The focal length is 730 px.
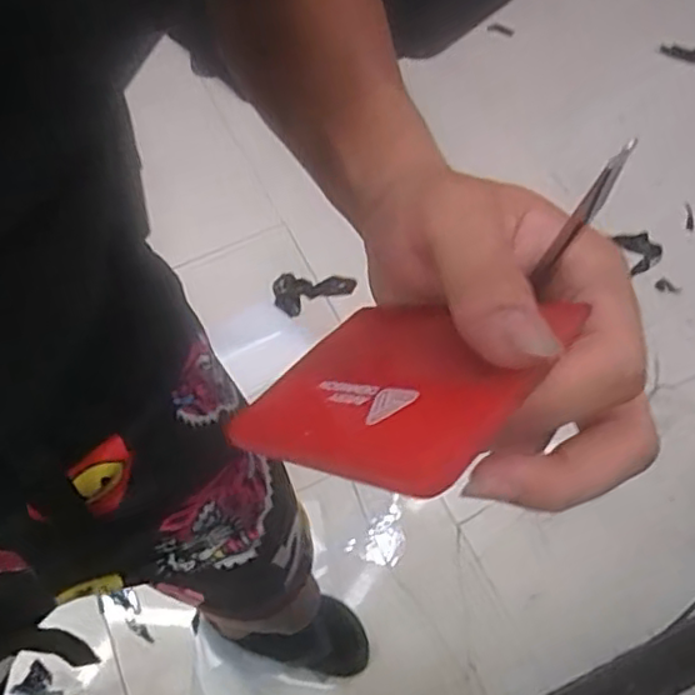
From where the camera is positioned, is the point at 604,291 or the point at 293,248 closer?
the point at 604,291

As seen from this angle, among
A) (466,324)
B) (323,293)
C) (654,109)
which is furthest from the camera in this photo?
(654,109)

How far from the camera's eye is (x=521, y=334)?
7.19 inches

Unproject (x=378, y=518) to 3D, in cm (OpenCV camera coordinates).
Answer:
(5.3, 29.6, 126.9)

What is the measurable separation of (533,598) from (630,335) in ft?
3.562

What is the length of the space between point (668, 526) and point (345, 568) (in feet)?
1.788

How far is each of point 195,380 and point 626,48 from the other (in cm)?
191.1

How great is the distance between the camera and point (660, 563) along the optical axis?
1201 mm

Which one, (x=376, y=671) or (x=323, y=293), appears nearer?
(x=376, y=671)

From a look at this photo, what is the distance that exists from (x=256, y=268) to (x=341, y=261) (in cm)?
18.4

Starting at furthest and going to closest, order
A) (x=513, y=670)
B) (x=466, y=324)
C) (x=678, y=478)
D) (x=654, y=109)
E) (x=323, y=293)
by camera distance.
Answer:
1. (x=654, y=109)
2. (x=323, y=293)
3. (x=678, y=478)
4. (x=513, y=670)
5. (x=466, y=324)

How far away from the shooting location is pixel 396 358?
0.226 m

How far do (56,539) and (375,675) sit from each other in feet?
2.749

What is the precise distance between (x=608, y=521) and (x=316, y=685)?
0.550 m

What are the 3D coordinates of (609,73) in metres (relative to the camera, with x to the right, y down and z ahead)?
(0.718, -0.752, 2.007)

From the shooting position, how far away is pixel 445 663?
1.155 metres

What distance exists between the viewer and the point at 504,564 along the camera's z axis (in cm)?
121.4

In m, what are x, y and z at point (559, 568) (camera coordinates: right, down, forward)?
(0.346, 0.361, 1.197)

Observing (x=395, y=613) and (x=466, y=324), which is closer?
(x=466, y=324)

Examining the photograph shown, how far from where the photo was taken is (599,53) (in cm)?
202.5

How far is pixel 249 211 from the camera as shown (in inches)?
63.96

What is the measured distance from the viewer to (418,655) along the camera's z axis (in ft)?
3.845

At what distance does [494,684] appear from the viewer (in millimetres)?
1125
